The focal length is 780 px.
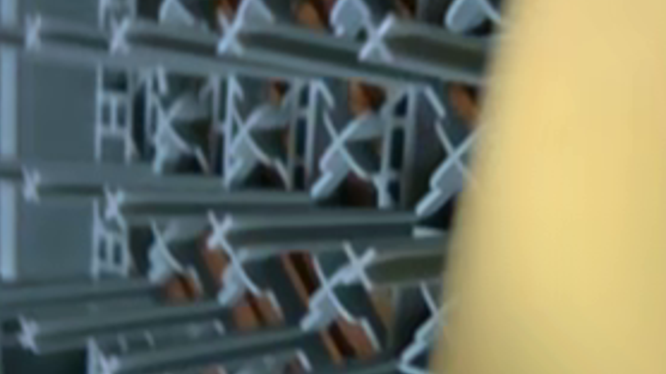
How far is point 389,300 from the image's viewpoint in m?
0.288

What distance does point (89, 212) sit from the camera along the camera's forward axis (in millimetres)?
423

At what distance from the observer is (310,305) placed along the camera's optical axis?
31.1 centimetres

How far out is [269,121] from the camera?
32.8cm

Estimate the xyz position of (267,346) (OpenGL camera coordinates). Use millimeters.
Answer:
(-24, -61, -304)

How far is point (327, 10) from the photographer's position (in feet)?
1.039

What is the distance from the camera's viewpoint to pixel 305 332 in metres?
0.315

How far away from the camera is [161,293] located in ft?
1.246

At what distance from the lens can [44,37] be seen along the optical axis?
30.1 centimetres

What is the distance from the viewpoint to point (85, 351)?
0.430 m
